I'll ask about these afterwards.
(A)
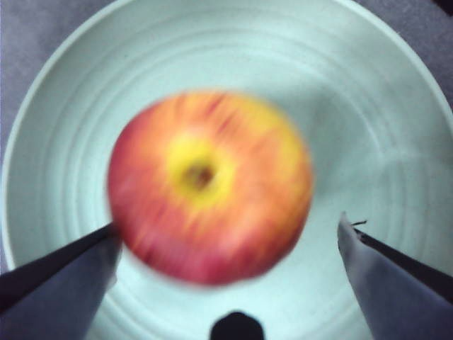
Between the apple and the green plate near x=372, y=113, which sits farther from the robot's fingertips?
green plate

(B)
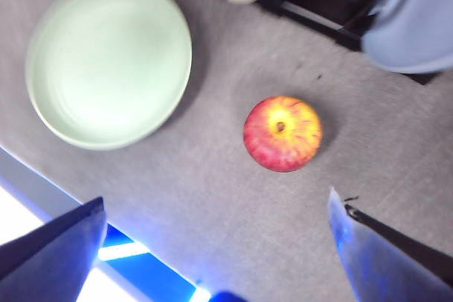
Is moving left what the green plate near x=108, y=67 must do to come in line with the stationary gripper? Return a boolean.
false

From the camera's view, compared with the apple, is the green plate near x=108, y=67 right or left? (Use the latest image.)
left

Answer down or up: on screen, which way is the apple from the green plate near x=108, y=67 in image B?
down

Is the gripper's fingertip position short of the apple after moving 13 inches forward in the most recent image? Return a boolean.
false

